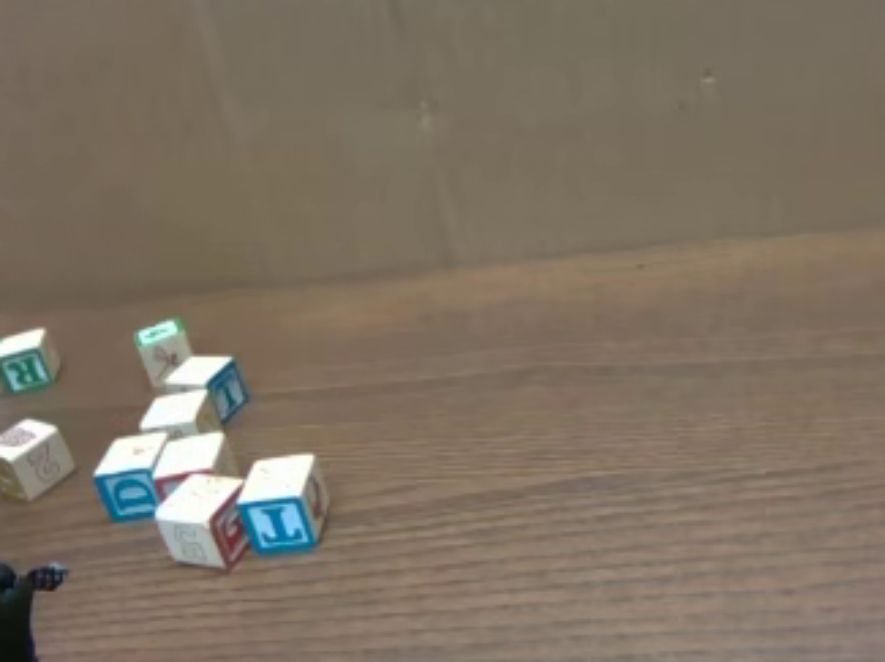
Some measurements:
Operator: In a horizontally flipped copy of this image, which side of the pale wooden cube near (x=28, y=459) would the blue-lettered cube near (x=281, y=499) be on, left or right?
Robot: left
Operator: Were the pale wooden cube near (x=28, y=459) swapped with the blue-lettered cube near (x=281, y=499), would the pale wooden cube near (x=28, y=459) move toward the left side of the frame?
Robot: no
